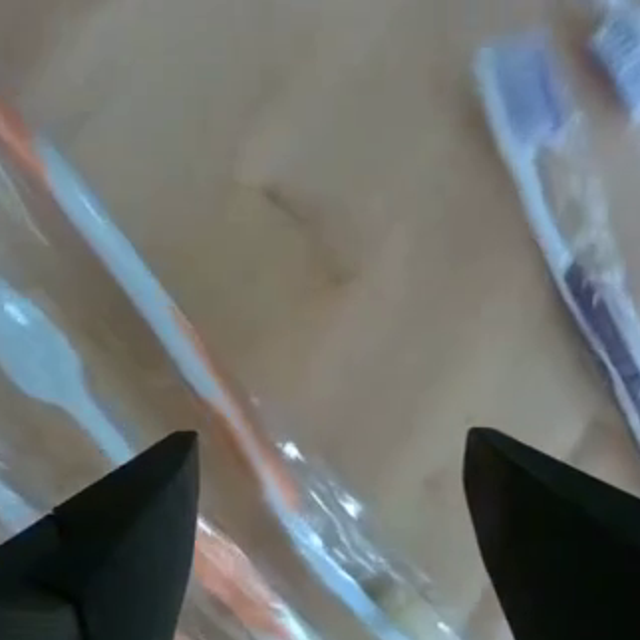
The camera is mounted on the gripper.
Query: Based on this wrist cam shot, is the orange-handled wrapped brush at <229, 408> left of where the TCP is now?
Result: yes
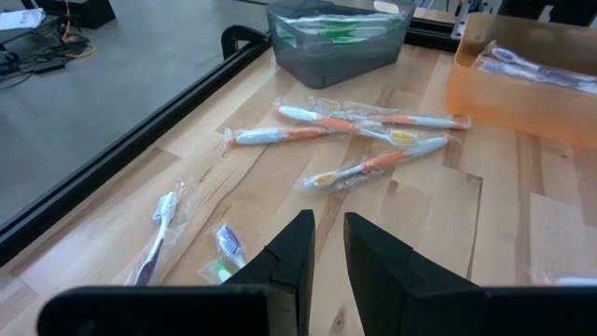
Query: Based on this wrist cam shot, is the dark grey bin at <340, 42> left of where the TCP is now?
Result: no
